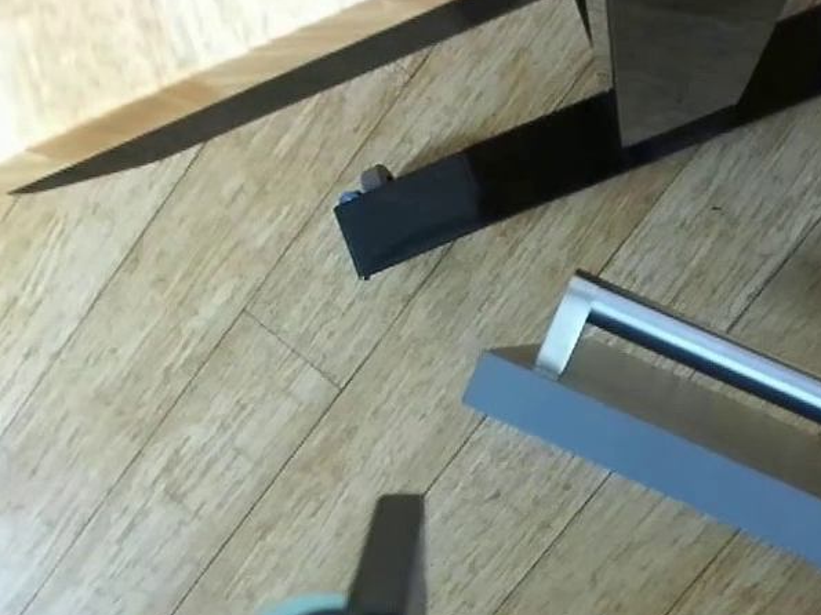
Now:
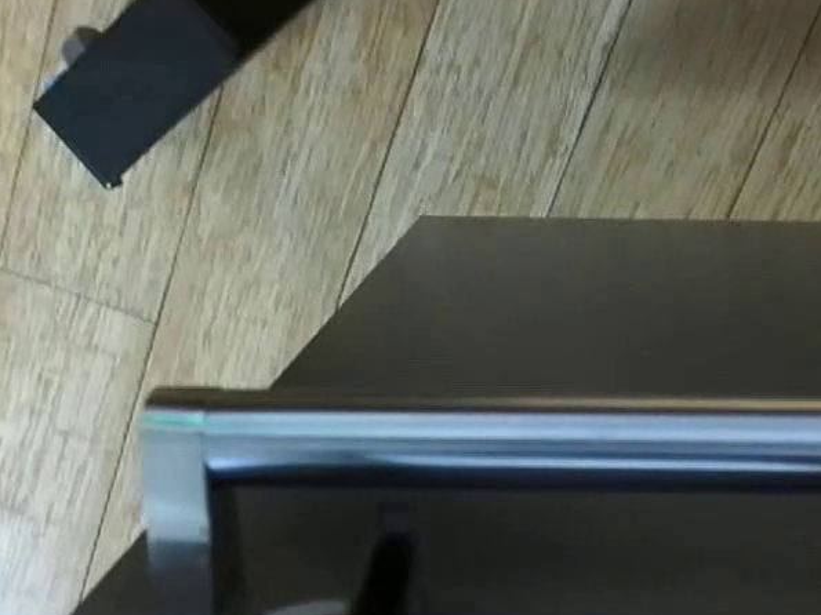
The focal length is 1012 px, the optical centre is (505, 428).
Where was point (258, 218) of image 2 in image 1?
[448, 337]
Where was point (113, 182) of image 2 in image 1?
[366, 275]
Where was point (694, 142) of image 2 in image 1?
hidden
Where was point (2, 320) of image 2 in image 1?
[229, 349]
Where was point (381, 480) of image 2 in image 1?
moved
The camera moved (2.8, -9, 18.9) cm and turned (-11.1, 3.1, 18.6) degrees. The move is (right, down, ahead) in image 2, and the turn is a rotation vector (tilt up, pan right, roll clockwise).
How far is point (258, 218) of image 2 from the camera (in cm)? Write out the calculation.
In image 1: (448, 337)
Lens distortion: small
Corrected for the turn = (448, 337) rotated by (11.1, -3.1, -18.6) degrees = (331, 169)
Shift in x = 331 - 258 = 73 px
Pixels from centre = 331 - 505 = -174 px
Depth = (focal length * move right - pixels from centre * move ahead) / shift = (1012 * 2.8 - (-174) * 18.9) / 73 = (2833.6 - (-3288.6)) / 73 = 6122.2 / 73 = 83.9 cm
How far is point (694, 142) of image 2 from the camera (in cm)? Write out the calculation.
In image 1: hidden, so can't triangulate
Estimated depth ≈ 82.0 cm
